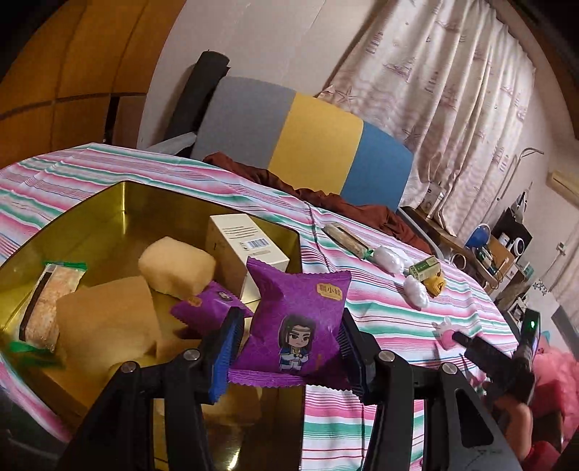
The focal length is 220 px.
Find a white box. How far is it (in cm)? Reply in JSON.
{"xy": [234, 239], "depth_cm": 22.5}
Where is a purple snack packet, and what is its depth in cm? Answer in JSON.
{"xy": [203, 311], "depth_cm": 16.4}
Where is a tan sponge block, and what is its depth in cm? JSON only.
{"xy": [173, 267], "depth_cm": 18.6}
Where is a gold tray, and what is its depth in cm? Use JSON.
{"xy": [105, 233], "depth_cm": 22.3}
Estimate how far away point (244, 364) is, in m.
0.087
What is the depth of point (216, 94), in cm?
81.5
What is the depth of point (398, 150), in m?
1.037
